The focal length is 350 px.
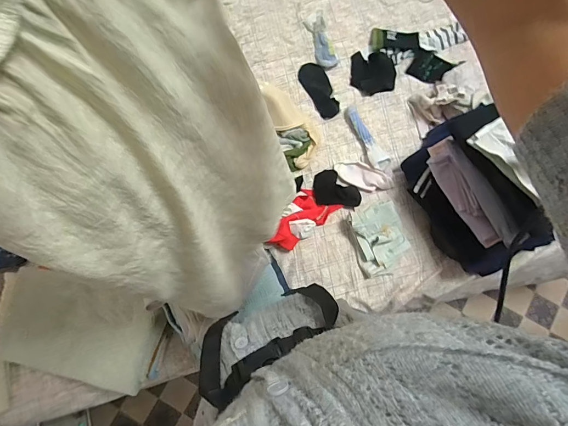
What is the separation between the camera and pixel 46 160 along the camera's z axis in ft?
0.616

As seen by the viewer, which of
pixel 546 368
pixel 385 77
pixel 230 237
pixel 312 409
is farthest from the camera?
pixel 385 77

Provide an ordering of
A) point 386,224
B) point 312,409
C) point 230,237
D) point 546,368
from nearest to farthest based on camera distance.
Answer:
1. point 546,368
2. point 312,409
3. point 230,237
4. point 386,224

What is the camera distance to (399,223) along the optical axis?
0.843m

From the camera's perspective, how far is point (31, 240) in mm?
196

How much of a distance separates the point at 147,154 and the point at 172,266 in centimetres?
17.6

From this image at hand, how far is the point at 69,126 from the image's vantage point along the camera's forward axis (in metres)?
0.186

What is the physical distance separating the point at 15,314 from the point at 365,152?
85.3cm

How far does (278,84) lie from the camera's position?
939 mm

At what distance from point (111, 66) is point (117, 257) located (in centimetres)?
14.2

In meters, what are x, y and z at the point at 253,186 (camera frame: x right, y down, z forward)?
(-0.038, -0.032, 0.428)

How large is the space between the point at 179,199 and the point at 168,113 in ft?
0.227

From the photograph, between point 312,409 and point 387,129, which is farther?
point 387,129

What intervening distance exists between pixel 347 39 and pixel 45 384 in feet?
3.760

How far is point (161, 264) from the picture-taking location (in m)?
0.344

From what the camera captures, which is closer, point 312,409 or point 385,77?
point 312,409

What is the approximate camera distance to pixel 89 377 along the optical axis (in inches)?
29.39

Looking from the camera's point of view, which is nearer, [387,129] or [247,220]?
[247,220]

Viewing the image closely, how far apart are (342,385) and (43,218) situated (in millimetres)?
197

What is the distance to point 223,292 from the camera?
0.486 m

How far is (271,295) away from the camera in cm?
72.2

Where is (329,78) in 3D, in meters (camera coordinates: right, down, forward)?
(0.124, -0.364, 0.942)

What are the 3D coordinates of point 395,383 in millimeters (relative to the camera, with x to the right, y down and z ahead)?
(57, 87, 178)
